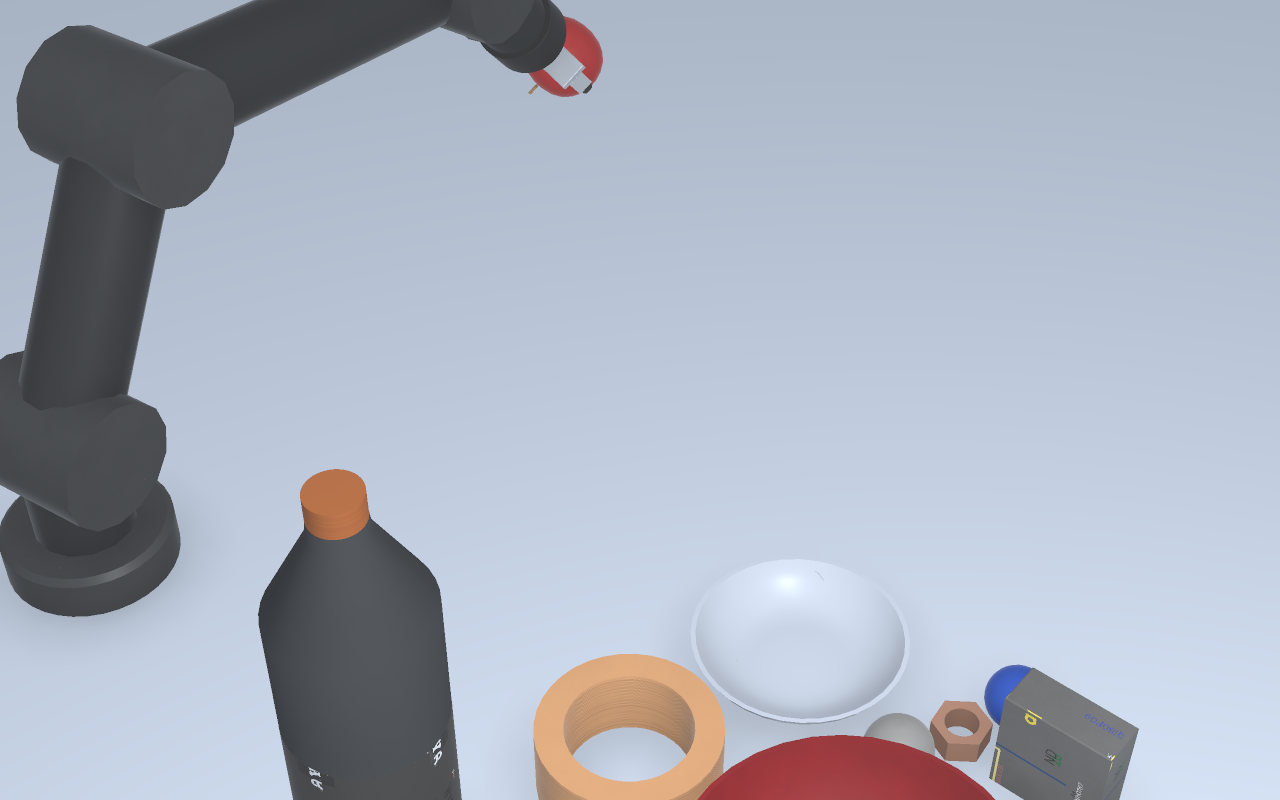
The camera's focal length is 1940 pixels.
Q1. Estimate the distance from the camera to the bottle @ (358, 657). Give it in metres.
A1. 0.90 m, roughly.

Q2. Give me the range from the camera to pixel (593, 544). Give it in metres.
A2. That's 1.29 m.

Q3. How far does the box @ (1060, 744) lie from the point of view of this shot (metres)?
A3. Roughly 1.08 m from the viewpoint.

Q4. Kindly provide the distance between the box @ (1060, 744) and the nut @ (964, 719). Give it in metres.
A4. My estimate is 0.09 m.

Q5. Please report the distance between the lens and pixel (329, 95). Give it in metres.
A5. Around 1.68 m.

